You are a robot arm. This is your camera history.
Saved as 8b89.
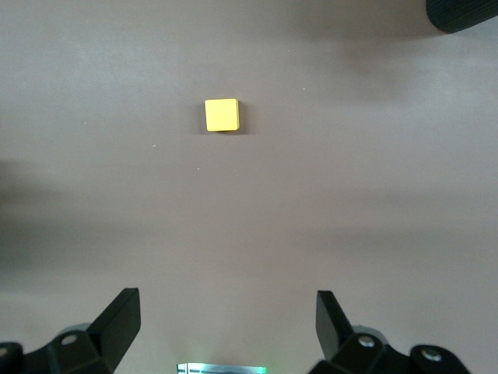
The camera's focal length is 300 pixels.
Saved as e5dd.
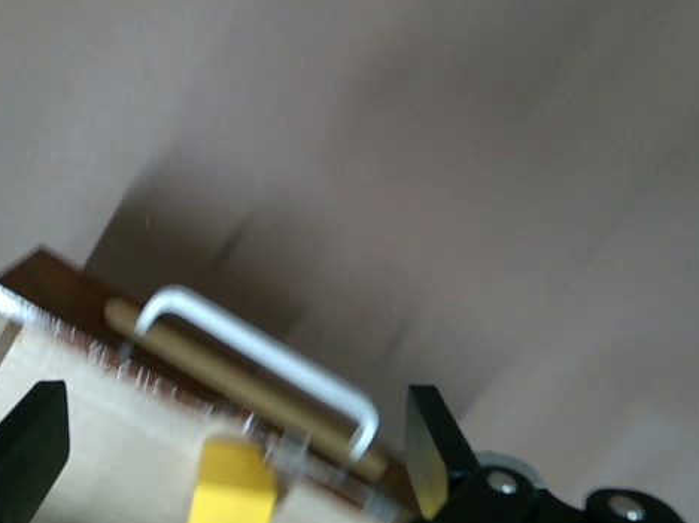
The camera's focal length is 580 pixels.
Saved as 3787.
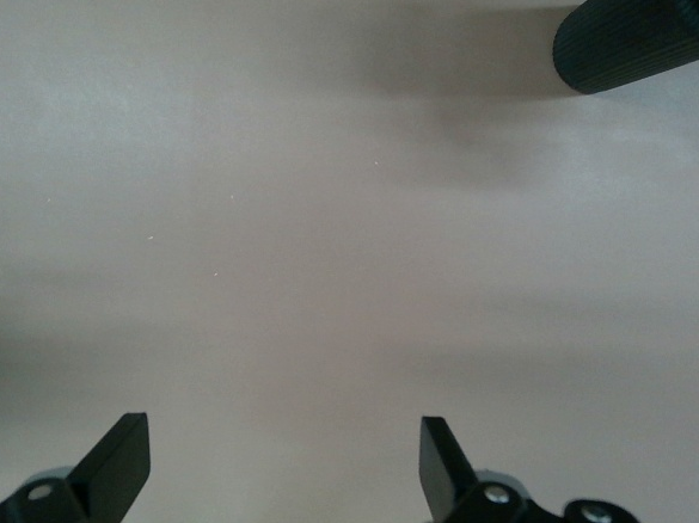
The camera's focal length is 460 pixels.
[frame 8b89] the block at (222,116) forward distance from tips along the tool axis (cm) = 33
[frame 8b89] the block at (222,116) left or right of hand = left
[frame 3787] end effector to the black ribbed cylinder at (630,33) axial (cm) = 23
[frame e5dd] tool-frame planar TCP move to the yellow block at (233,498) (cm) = left 2, then down 18
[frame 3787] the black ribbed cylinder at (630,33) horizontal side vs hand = right
